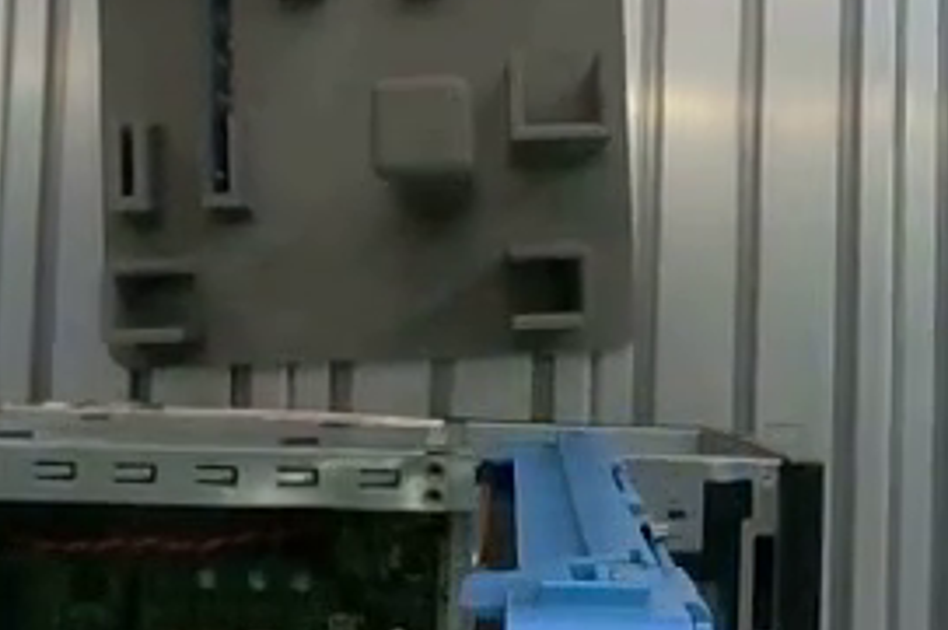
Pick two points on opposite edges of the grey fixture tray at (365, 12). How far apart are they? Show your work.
Actual size ≈ 20.5 cm
Opposite edges: (101, 95), (622, 76)
Size in pixels = √((622 − 101)² + (95 − 76)²) = 521 px
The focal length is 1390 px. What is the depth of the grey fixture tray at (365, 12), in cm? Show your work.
Distance from the camera = focal length × actual size / size in pixels = 1390 × 20.5 / 521 = 54.7 cm
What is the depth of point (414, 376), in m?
0.547
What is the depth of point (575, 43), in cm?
54.6
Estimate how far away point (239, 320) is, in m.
0.542
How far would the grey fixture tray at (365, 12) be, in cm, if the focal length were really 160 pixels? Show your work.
Distance from the camera = focal length × actual size / size in pixels = 160 × 20.5 / 521 = 6.3 cm
